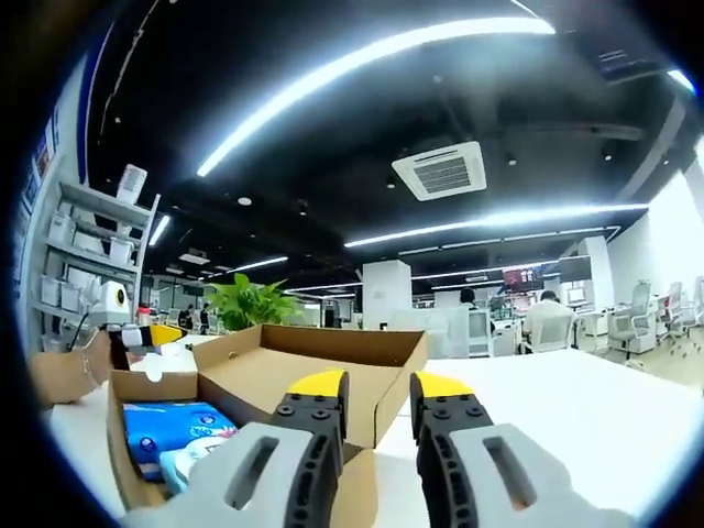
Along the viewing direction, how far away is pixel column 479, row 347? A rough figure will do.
2.1 m.

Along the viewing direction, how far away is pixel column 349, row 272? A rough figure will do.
5.3 m.

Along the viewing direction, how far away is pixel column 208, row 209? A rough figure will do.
3.1 m.

